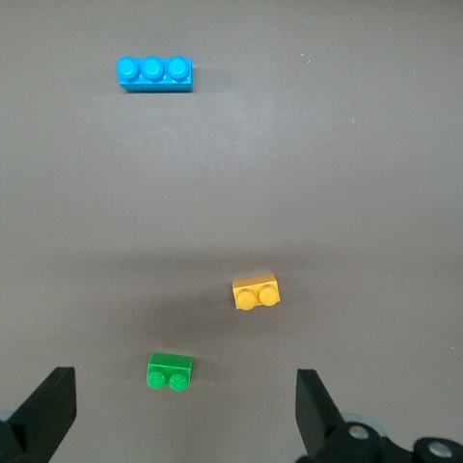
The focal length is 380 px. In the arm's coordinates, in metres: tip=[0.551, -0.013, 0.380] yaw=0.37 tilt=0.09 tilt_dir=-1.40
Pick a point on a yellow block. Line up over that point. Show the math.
Yellow block: pixel (254, 291)
Where the gripper would land: (209, 231)
Gap right in the picture ~ 0.060 m
Gap up in the picture ~ -0.077 m
Picture right, in the arm's axes = (cos(yaw), sin(yaw)) = (cos(0.37), sin(0.37)) = (0.932, 0.362)
Picture up, in the arm's axes = (-sin(yaw), cos(yaw)) = (-0.362, 0.932)
Move = gap right * picture right + gap up * picture up = 0.060 * (0.932, 0.362) + (-0.077) * (-0.362, 0.932) = (0.084, -0.050) m
New position = tip + move = (0.551, -0.013) + (0.084, -0.050) = (0.635, -0.063) m
Distance to move = sqrt(0.084**2 + (-0.050)**2) = 0.098 m
Already lined up (within 0.02 m)? 0.098 >= 0.02, so no
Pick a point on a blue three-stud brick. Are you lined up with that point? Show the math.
Blue three-stud brick: pixel (141, 74)
Where the gripper would land: (209, 231)
Gap right in the picture ~ -0.082 m
Gap up in the picture ~ 0.209 m
Picture right, in the arm's axes = (cos(yaw), sin(yaw)) = (cos(0.37), sin(0.37)) = (0.932, 0.362)
Picture up, in the arm's axes = (-sin(yaw), cos(yaw)) = (-0.362, 0.932)
Move = gap right * picture right + gap up * picture up = -0.082 * (0.932, 0.362) + 0.209 * (-0.362, 0.932) = (-0.152, 0.165) m
New position = tip + move = (0.551, -0.013) + (-0.152, 0.165) = (0.399, 0.152) m
Distance to move = sqrt((-0.152)**2 + 0.165**2) = 0.224 m
Lined up (within 0.02 m)? 0.224 >= 0.02, so no
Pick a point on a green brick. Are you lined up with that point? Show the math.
Green brick: pixel (168, 368)
Where the gripper would land: (209, 231)
Gap right in the picture ~ -0.062 m
Gap up in the picture ~ -0.194 m
Picture right, in the arm's axes = (cos(yaw), sin(yaw)) = (cos(0.37), sin(0.37)) = (0.932, 0.362)
Picture up, in the arm's axes = (-sin(yaw), cos(yaw)) = (-0.362, 0.932)
Move = gap right * picture right + gap up * picture up = -0.062 * (0.932, 0.362) + (-0.194) * (-0.362, 0.932) = (0.012, -0.203) m
New position = tip + move = (0.551, -0.013) + (0.012, -0.203) = (0.563, -0.216) m
Distance to move = sqrt(0.012**2 + (-0.203)**2) = 0.203 m
Lined up (within 0.02 m)? 0.203 >= 0.02, so no
